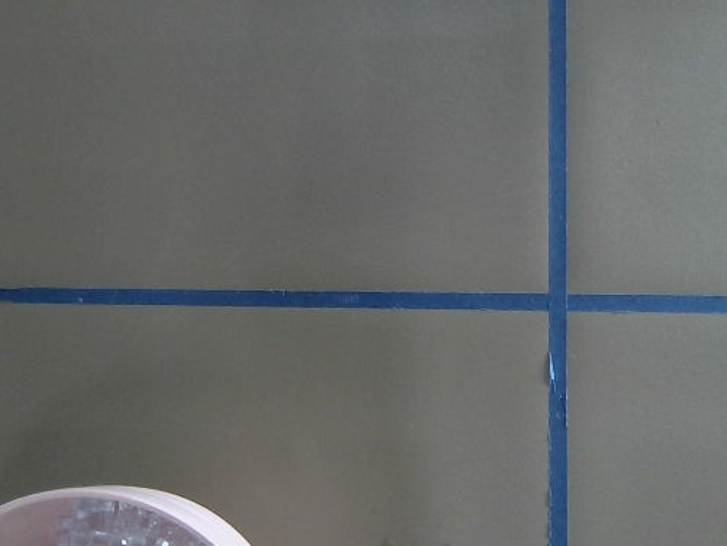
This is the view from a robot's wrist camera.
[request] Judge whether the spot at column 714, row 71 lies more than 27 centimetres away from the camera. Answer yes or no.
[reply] Yes.
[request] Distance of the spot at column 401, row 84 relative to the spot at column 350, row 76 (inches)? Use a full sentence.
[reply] As the crow flies, the spot at column 350, row 76 to the spot at column 401, row 84 is 1.3 inches.
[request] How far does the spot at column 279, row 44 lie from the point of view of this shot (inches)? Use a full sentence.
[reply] Measured from the camera, the spot at column 279, row 44 is 16.4 inches away.
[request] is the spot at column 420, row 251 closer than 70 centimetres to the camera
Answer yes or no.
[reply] Yes.
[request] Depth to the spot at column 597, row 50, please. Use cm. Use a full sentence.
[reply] From the viewpoint of this photo, the spot at column 597, row 50 is 39.2 centimetres away.
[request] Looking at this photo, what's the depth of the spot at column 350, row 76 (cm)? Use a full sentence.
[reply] Measured from the camera, the spot at column 350, row 76 is 41.0 centimetres away.
